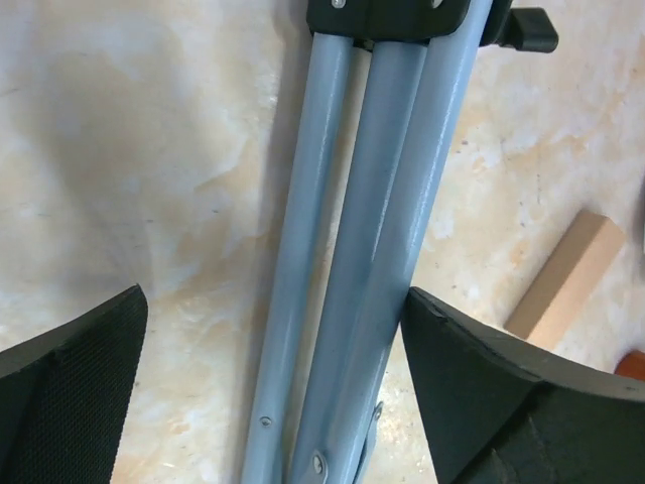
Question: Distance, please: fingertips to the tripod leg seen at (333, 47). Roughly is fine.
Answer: 83 mm.

